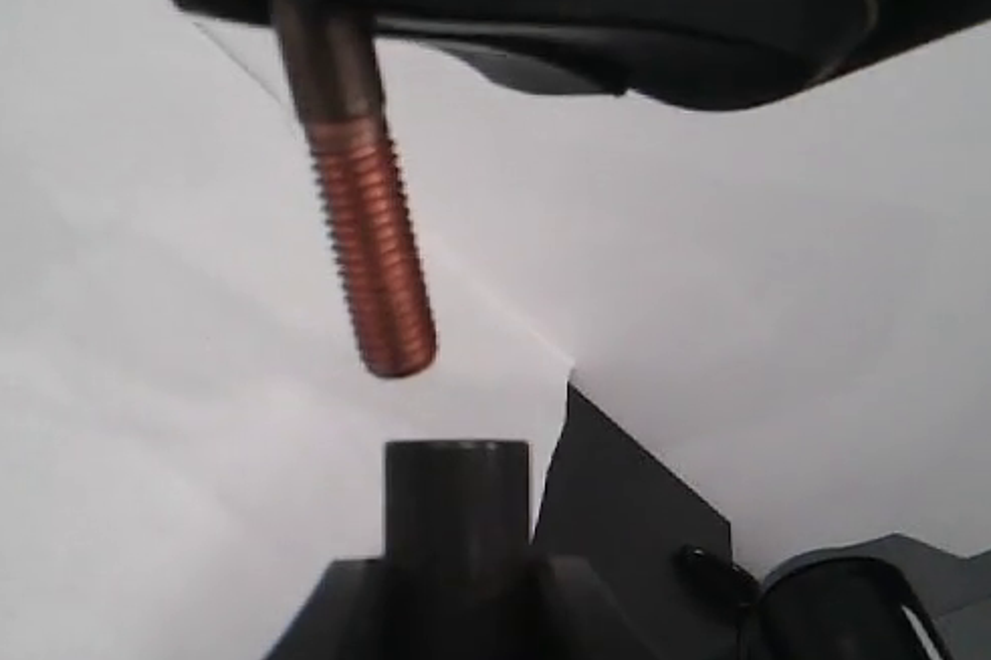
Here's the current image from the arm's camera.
Please tell me how long the copper bolt at 372,229 is. Answer in a sentence. -> It measures roughly 4.4 cm.
Report the depth value at the copper bolt at 372,229. Answer in a sentence. -> The depth is 11.8 cm.
Tell me how far into the scene the dark sleeve at 453,511 sits, measured from the camera. Tell me briefly. -> Depth: 11.3 cm.
Report the point-to-point distance between the dark sleeve at 453,511 and the copper bolt at 372,229. Tell me briefly. -> Estimated: 3.4 cm.
